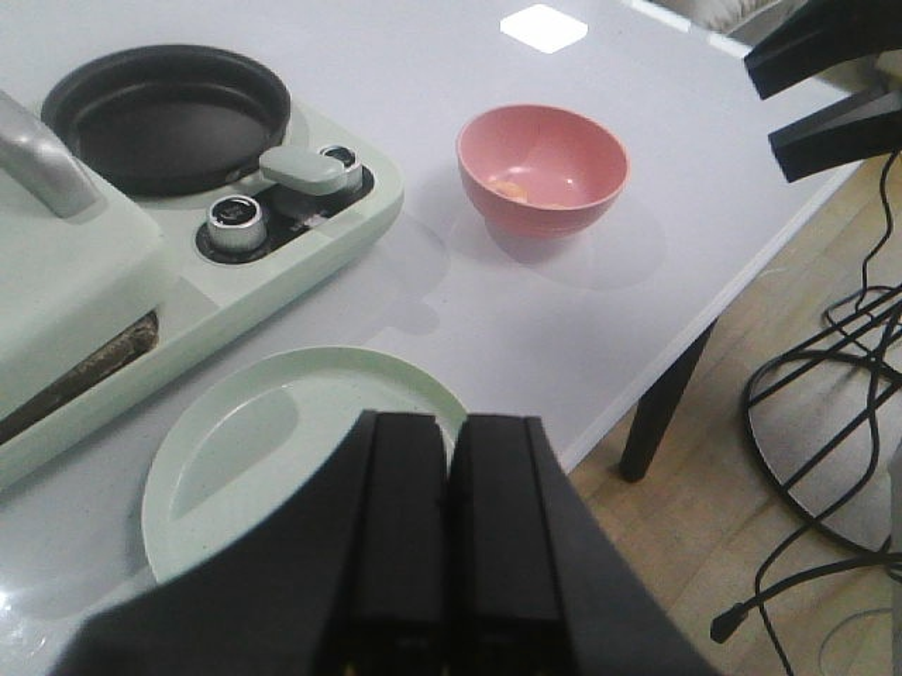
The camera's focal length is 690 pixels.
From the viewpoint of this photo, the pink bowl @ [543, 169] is 59.4 cm away.
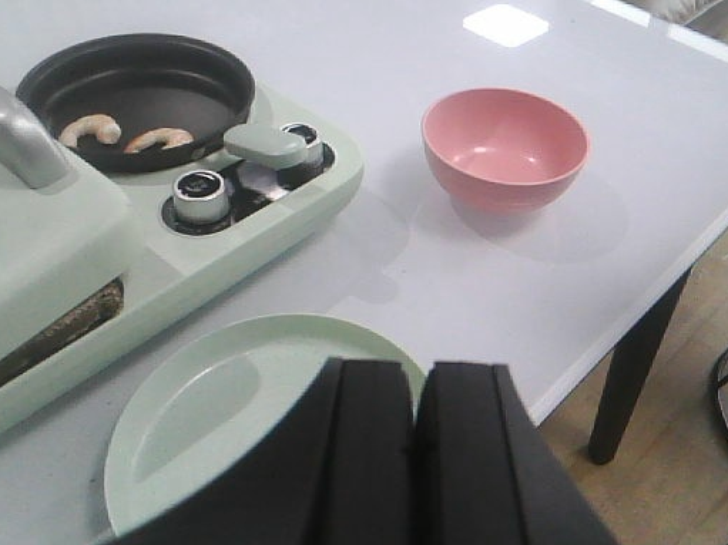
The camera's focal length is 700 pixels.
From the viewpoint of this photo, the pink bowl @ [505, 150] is 61.4 cm away.
